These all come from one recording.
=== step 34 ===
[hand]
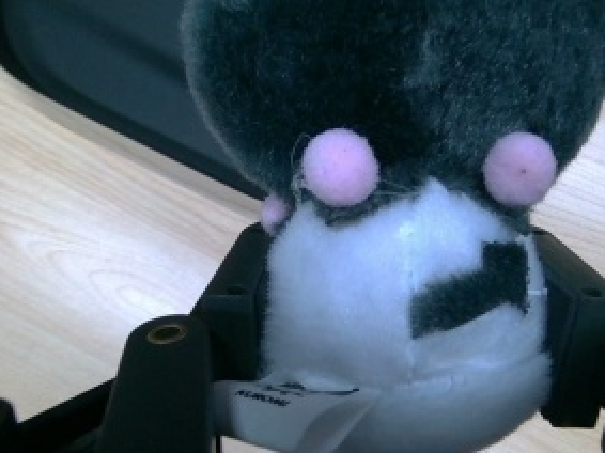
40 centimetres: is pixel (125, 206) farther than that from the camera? no
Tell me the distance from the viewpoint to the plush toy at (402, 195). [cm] The plush toy at (402, 195) sits about 7.0 centimetres away.
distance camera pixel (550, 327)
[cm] Around 7.7 centimetres.
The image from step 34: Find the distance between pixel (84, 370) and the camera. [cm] I'd estimate 31.2 centimetres.
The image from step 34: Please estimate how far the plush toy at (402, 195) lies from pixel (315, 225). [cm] Looks like 1.5 centimetres.
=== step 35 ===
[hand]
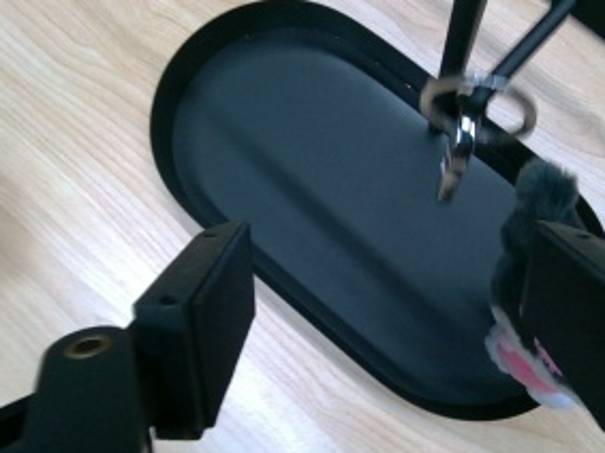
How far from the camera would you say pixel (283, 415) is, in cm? Roughly 28.0 centimetres from the viewpoint.
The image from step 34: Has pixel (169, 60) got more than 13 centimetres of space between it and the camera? yes
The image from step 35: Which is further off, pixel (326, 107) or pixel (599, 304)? Pixel (326, 107), it's more distant.
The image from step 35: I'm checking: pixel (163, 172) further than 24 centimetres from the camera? yes
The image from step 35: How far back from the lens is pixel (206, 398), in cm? Approximately 7.5 centimetres.
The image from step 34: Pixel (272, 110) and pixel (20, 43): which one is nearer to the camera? Pixel (272, 110) is in front.
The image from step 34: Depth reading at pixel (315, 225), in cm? About 7.6 centimetres.
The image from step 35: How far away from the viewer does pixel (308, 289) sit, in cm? The camera is 28.9 centimetres from pixel (308, 289).
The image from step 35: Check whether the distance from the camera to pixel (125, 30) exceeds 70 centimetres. no
